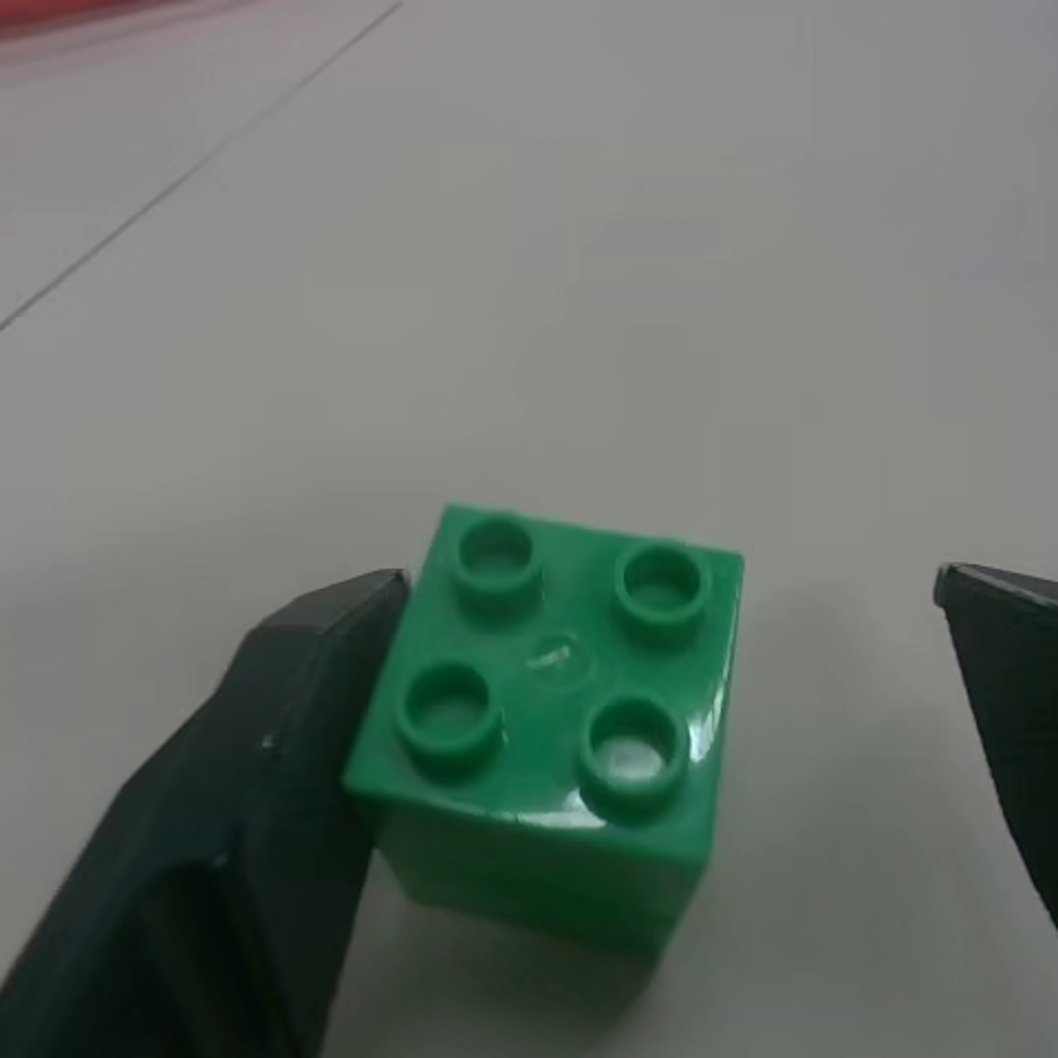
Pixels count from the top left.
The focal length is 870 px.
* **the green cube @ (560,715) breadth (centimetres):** 3.2
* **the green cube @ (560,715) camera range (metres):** 0.077
